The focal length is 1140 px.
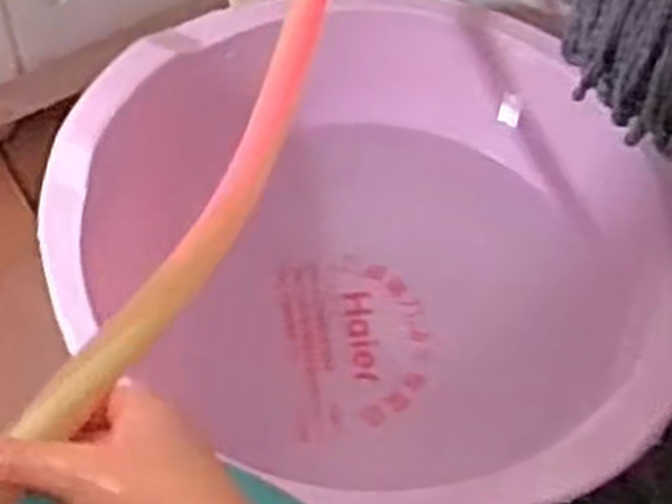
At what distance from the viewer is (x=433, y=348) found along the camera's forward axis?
810mm

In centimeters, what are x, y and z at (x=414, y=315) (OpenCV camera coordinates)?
(5.6, 4.6, 82.6)

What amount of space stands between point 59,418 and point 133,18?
17.70 inches

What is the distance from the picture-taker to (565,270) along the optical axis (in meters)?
0.784

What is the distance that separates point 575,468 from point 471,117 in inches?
11.16

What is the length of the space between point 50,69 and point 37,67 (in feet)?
0.035

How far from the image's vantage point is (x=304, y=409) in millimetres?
793

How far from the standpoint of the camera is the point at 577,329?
30.42 inches

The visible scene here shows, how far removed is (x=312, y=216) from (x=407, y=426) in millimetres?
178

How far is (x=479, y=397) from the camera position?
77.9cm

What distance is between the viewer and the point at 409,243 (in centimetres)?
83.5

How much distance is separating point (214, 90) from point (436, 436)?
0.274 meters

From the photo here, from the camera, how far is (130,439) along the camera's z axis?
1.367 ft

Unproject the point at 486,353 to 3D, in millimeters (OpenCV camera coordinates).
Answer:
(104, 71, 798)

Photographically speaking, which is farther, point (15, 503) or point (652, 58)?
point (652, 58)

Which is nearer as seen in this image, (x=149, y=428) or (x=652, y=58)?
(x=149, y=428)

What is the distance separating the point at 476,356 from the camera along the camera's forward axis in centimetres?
79.9

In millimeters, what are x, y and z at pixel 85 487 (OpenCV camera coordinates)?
(-88, 83, 392)

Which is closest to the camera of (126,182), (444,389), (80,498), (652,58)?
(80,498)

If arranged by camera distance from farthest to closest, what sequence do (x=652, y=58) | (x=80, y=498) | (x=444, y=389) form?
(x=444, y=389) > (x=652, y=58) > (x=80, y=498)

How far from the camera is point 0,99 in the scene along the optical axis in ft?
2.697

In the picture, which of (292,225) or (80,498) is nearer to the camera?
(80,498)

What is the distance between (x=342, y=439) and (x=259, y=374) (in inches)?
3.20
